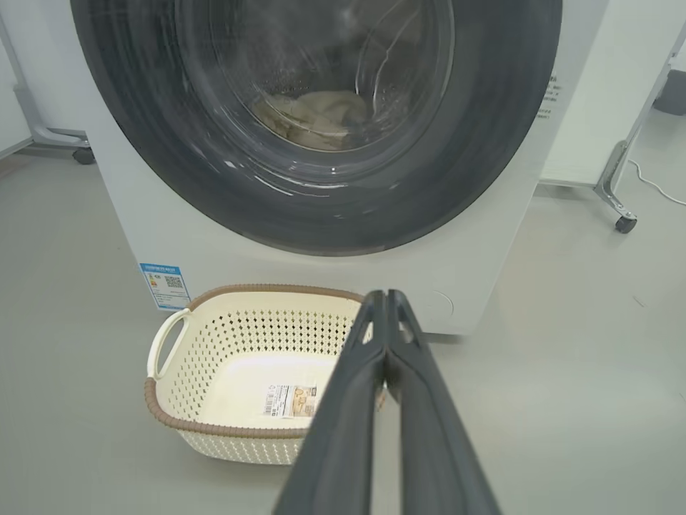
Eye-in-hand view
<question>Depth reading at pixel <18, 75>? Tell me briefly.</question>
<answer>Roughly 118.2 cm.</answer>
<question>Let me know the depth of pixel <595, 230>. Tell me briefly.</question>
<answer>Somewhere near 101.0 cm.</answer>
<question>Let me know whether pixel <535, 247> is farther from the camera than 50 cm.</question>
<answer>Yes.</answer>
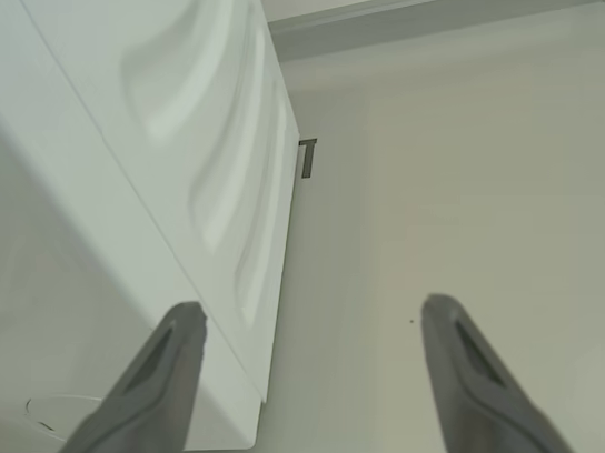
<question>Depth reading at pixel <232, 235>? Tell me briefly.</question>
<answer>Roughly 43.6 cm.</answer>
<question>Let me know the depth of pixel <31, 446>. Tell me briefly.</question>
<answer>Somewhere near 47.0 cm.</answer>
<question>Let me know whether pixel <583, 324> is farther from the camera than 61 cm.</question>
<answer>No.</answer>
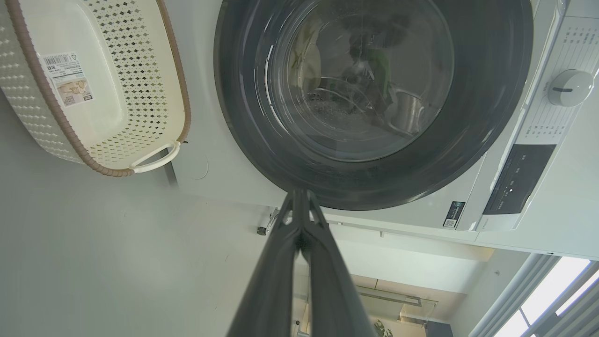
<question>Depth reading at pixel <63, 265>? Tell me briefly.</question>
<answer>Roughly 39.2 cm.</answer>
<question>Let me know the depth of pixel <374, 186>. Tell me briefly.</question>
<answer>Somewhere near 44.1 cm.</answer>
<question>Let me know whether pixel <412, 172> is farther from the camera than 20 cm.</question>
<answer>Yes.</answer>
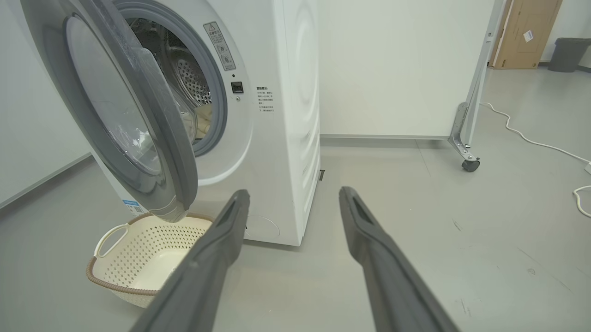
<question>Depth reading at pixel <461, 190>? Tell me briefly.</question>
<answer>Roughly 83.9 cm.</answer>
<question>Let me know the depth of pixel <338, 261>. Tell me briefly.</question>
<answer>Somewhere near 63.7 cm.</answer>
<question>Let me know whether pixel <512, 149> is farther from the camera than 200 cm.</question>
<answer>No.</answer>
